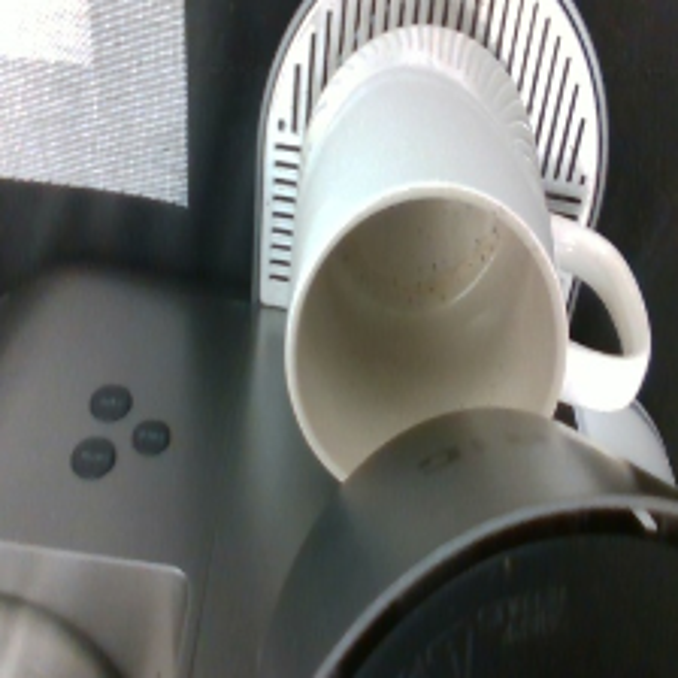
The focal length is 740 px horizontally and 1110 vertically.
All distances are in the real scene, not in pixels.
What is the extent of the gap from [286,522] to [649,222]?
0.197 m

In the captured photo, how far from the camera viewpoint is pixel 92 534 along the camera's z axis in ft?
0.874

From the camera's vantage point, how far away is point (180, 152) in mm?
346

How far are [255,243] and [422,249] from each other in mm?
78

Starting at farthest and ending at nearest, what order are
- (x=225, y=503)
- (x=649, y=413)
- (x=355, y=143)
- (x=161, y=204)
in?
1. (x=649, y=413)
2. (x=161, y=204)
3. (x=225, y=503)
4. (x=355, y=143)

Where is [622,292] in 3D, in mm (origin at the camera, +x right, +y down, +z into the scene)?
(106, -12, 292)

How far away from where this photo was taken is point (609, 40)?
0.319 m

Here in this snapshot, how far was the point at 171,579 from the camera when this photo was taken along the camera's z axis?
26.3 centimetres

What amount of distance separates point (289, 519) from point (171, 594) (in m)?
0.046

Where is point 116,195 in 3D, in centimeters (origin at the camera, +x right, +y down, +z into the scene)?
(-11.1, -4.6, 35.7)

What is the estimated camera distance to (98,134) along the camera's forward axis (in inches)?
13.63

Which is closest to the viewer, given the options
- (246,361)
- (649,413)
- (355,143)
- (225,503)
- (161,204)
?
(355,143)

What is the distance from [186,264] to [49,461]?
0.344 ft

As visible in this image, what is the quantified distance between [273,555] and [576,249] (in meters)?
0.146

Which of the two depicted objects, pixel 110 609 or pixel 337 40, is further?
pixel 337 40

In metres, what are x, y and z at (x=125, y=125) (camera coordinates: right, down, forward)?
(-0.103, -0.066, 0.344)

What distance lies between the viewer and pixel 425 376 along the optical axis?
12.38 inches

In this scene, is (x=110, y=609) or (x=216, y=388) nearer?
(x=110, y=609)

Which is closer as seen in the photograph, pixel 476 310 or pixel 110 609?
pixel 110 609

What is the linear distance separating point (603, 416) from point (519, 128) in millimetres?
113

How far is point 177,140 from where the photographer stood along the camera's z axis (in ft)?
1.130

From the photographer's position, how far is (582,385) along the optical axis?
26.3cm

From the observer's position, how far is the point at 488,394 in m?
0.291
